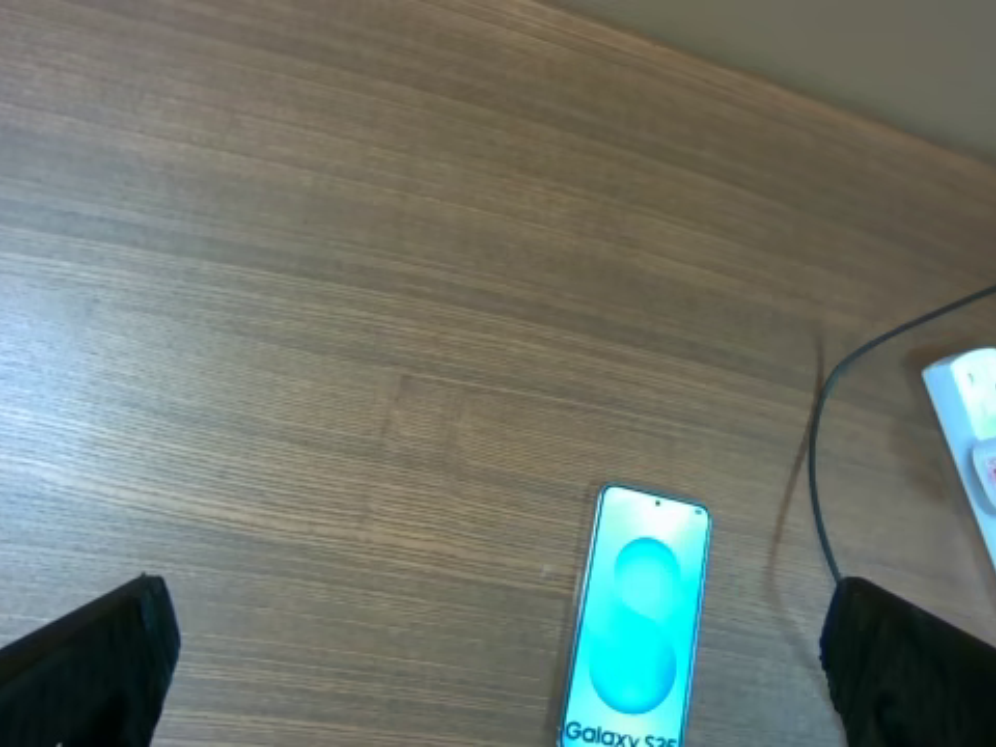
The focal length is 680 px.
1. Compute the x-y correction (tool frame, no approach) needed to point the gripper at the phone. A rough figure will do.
Right 7 centimeters / down 22 centimeters
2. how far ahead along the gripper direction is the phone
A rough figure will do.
21 centimeters
